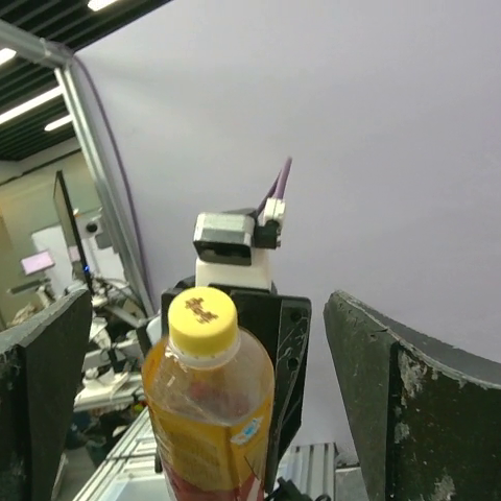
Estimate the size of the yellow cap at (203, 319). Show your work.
Physical size ≈ 3.0 cm
Edge pixels: (203, 287), (203, 356)
Apparent size = 356 - 287 = 69 px
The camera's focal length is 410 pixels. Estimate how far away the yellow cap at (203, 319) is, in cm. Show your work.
Depth = focal length · physical size / apparent size = 410 · 3.0 / 69 = 17.8 cm
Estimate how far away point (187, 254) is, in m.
0.842
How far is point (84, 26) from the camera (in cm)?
278.7
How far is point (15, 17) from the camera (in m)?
2.448
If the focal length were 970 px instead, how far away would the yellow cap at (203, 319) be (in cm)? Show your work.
Depth = focal length · physical size / apparent size = 970 · 3.0 / 69 = 42.2 cm
